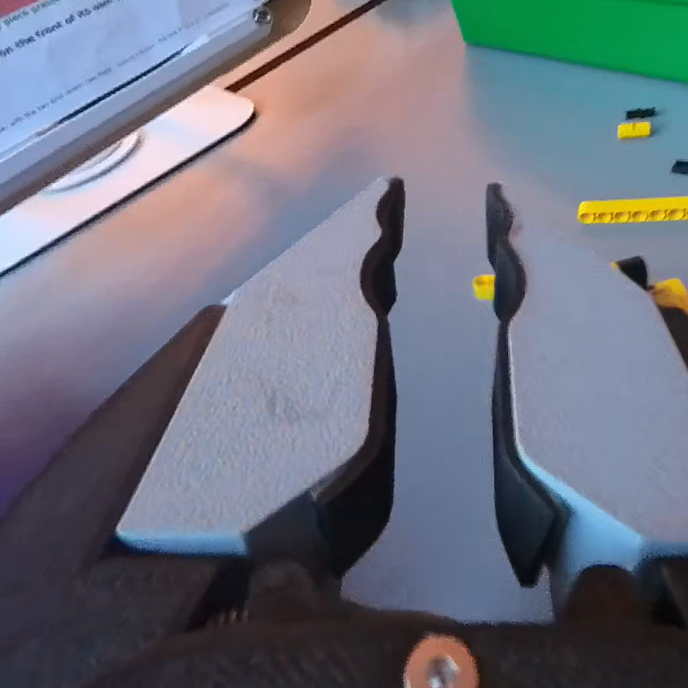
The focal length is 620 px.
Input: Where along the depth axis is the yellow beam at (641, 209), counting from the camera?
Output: 0.260 metres
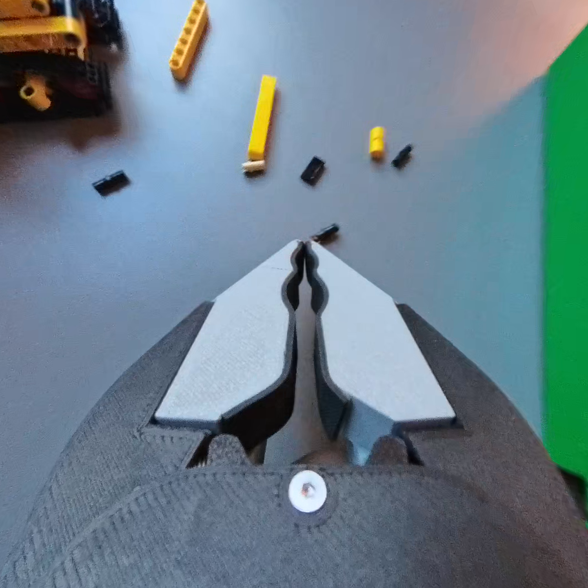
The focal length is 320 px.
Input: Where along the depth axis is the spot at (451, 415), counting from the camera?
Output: 0.066 metres
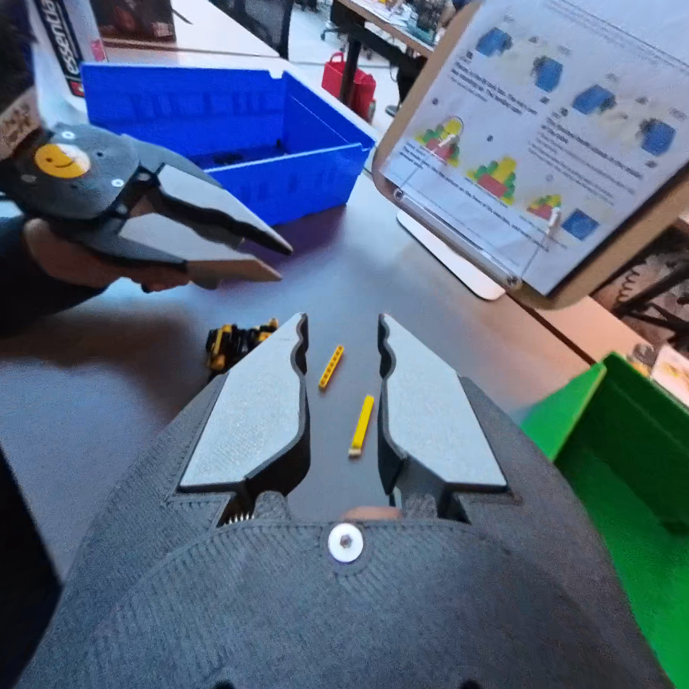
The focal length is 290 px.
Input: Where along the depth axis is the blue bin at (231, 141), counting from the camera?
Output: 0.470 metres
